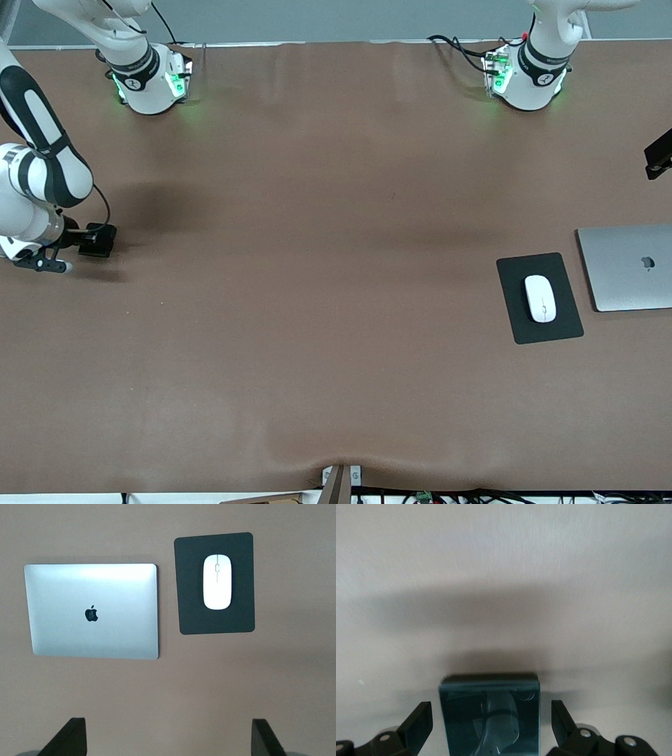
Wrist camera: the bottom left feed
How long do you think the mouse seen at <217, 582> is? 11.4 centimetres.
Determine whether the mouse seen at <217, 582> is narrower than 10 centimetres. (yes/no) Yes.
